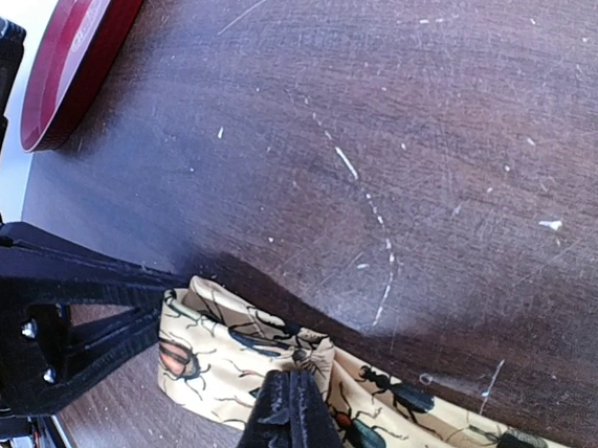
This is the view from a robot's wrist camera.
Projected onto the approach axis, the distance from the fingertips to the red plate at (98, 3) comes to 32.7 centimetres.
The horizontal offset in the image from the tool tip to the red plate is 21.4 centimetres left.
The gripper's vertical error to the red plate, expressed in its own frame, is 15.8 centimetres up.
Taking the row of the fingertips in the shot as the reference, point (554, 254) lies above it.
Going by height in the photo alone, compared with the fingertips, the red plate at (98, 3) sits higher.
